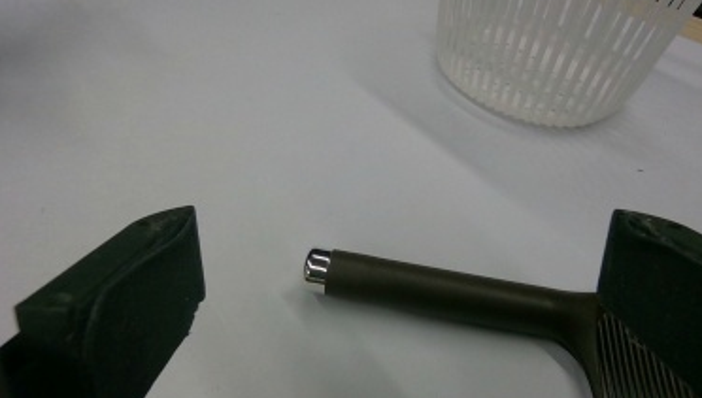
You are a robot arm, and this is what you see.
[request] depth of the point at (576,16)
[reply] About 18.2 centimetres.
[request] What is the direct line distance between the dark comb at pixel (493,300) and the point at (282,93)?
[reply] Estimated: 18.1 centimetres.
[request] How far back is the point at (263,182) relative to the bright metal end cap at pixel (316,268), as seen by the camera?
[reply] I'd say 5.6 centimetres.
[request] What depth does the camera see the dark comb at pixel (493,300) at?
[reply] 15.2 centimetres, roughly.
[request] distance the point at (378,353) and the bright metal end cap at pixel (316,268)
[reply] Close to 4.1 centimetres.
[request] How far would I have to move to get from the point at (474,312) to the point at (576,16) in a straight line?
[reply] Looks like 14.1 centimetres.
